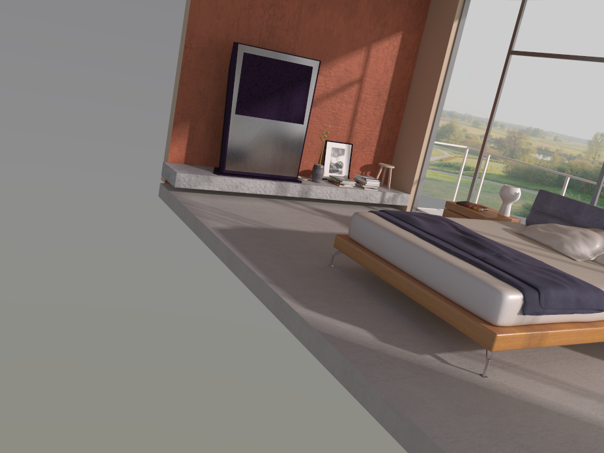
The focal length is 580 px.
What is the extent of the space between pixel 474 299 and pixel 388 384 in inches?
36.7

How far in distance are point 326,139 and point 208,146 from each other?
1768 millimetres

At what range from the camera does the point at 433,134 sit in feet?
27.3

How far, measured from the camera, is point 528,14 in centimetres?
2297

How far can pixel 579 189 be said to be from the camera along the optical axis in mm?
24047

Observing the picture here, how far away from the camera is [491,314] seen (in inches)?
150

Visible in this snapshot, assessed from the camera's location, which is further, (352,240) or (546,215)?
(546,215)

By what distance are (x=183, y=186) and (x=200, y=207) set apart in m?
0.49

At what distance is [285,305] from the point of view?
4.33m

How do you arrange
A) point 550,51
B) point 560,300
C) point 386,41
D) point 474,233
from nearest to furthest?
point 560,300
point 474,233
point 386,41
point 550,51

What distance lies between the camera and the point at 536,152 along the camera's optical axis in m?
24.0

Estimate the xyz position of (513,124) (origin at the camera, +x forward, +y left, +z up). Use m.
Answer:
(23.96, -8.73, 4.19)

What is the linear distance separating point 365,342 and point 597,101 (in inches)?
909

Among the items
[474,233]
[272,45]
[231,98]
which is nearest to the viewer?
[474,233]

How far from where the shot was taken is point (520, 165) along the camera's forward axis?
24.3 m

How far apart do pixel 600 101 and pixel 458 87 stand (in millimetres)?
5514

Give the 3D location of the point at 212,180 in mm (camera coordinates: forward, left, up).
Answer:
(6946, 1078, 558)

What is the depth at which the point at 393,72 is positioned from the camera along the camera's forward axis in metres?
8.38

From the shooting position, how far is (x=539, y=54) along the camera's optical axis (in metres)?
6.86

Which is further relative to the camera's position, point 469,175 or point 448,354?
point 469,175

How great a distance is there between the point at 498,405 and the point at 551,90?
2280 cm

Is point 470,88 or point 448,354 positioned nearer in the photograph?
point 448,354

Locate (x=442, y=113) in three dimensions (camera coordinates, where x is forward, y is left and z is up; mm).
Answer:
(24380, -5914, 4742)
